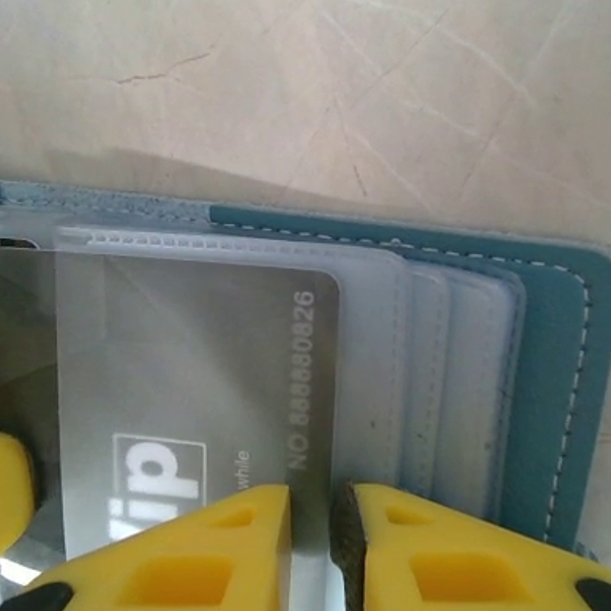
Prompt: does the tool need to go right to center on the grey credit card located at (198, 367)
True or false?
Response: False

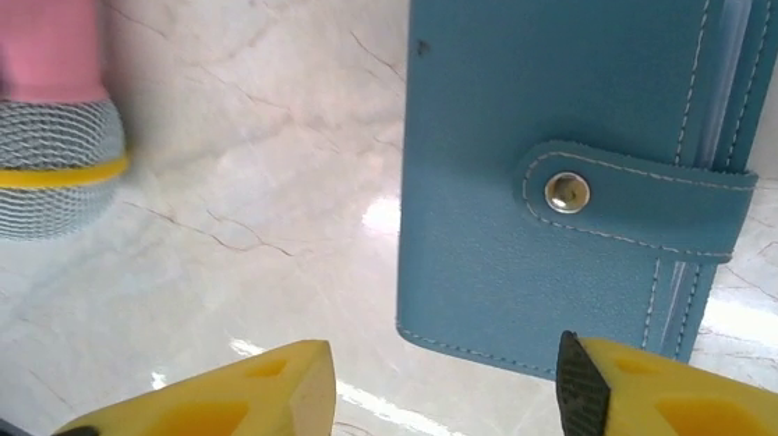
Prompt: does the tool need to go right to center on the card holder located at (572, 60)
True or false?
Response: True

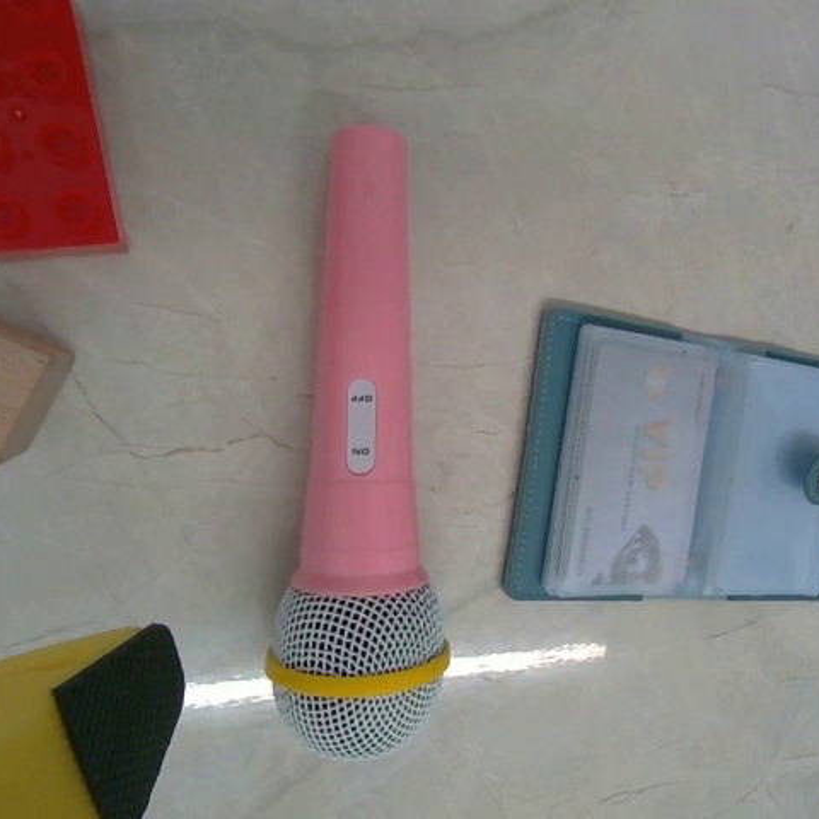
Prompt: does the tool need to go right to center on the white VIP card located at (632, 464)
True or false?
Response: True

